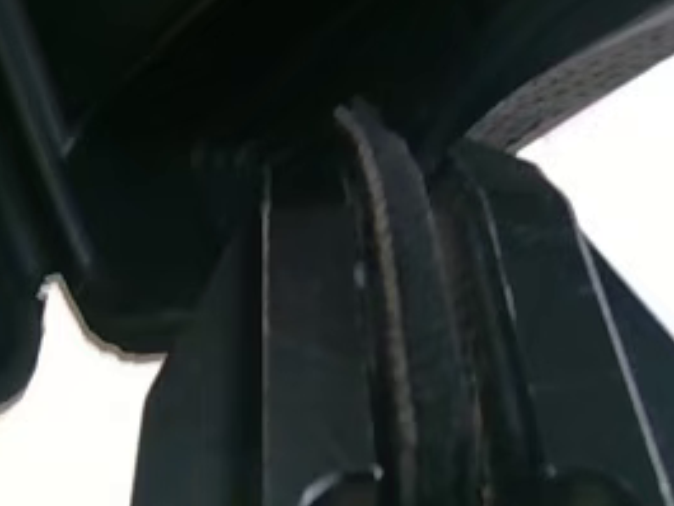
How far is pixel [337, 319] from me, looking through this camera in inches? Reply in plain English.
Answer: The camera is 2.6 inches from pixel [337, 319].
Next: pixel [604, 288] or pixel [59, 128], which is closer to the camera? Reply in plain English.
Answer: Closer: pixel [604, 288]
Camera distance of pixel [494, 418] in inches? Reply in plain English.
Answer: It's roughly 2.4 inches from the lens.
